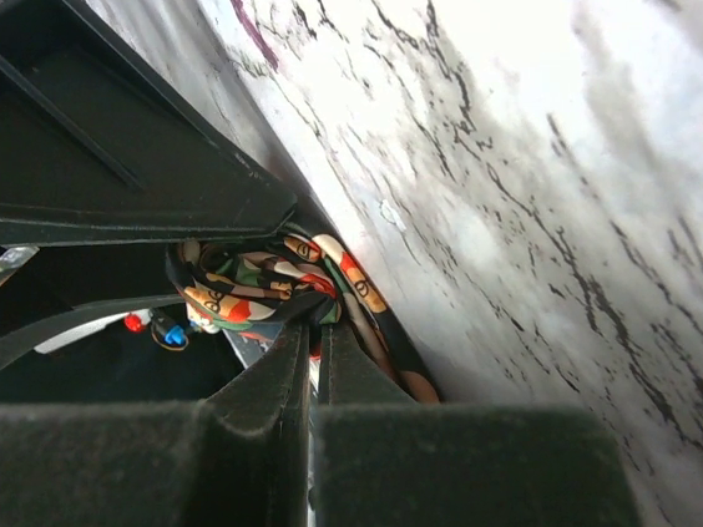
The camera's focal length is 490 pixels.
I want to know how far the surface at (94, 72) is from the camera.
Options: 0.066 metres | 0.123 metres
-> 0.123 metres
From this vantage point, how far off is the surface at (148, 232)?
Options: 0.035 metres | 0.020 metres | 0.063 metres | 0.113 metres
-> 0.113 metres
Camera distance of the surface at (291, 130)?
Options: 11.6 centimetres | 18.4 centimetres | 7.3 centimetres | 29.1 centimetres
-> 11.6 centimetres
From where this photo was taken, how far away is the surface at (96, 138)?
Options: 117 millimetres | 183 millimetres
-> 117 millimetres
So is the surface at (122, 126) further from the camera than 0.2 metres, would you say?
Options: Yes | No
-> No
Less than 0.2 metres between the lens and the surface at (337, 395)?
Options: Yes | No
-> Yes
